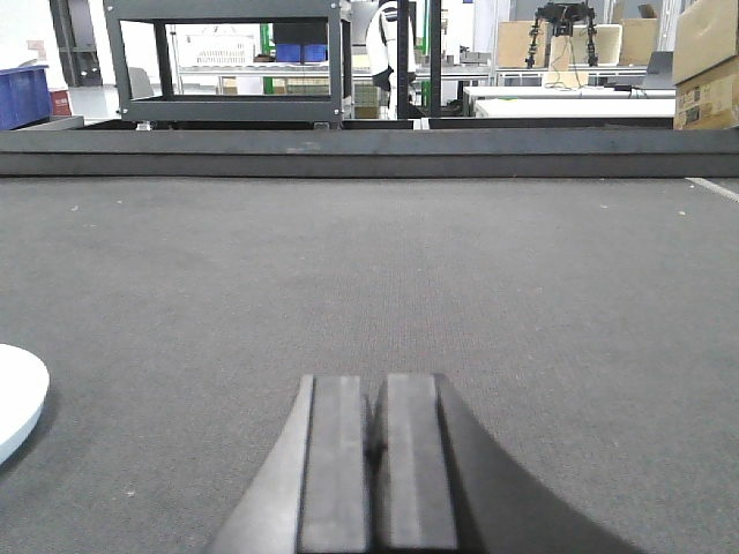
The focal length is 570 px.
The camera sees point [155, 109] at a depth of 157.0 cm.
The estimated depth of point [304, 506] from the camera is 7.7 cm.
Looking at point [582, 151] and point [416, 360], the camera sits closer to point [416, 360].
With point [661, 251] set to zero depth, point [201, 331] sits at -15.8 cm.
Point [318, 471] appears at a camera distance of 8.4 cm.
